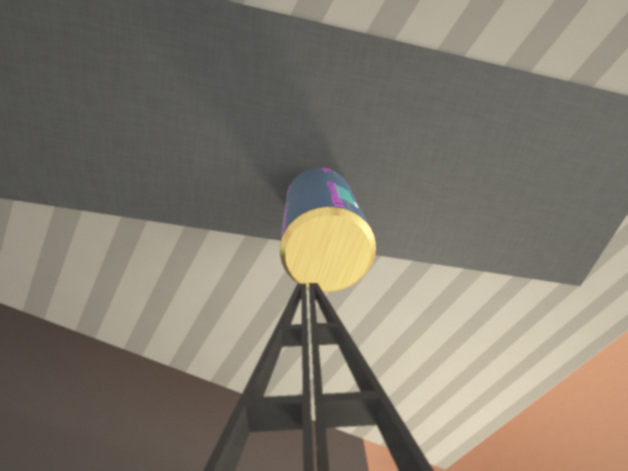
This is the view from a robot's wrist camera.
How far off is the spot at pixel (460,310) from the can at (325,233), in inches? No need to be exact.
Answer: Around 11 inches, point to point.
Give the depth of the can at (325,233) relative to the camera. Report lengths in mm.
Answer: Estimated at 200 millimetres.
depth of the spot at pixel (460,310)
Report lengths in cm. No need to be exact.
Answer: Roughly 39 centimetres from the viewpoint.
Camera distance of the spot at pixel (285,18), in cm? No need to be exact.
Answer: Maybe 25 centimetres.
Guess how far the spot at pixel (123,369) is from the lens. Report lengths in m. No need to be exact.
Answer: The depth is 0.58 metres.
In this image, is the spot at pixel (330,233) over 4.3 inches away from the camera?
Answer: yes
